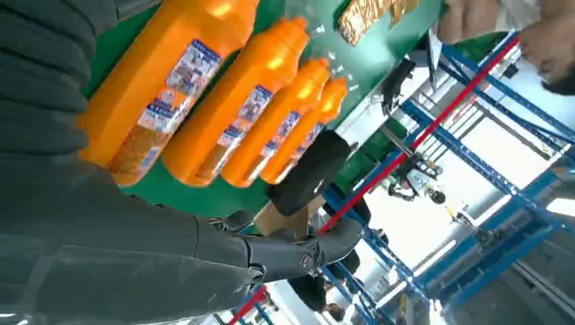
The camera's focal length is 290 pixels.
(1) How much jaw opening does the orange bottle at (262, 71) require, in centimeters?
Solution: 7.0 centimeters
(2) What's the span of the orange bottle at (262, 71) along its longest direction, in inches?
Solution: 10.9 inches
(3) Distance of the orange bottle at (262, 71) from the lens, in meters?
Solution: 0.373 meters
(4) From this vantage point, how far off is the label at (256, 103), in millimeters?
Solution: 398 millimeters
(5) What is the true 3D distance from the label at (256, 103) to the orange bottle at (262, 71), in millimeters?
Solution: 44 millimeters
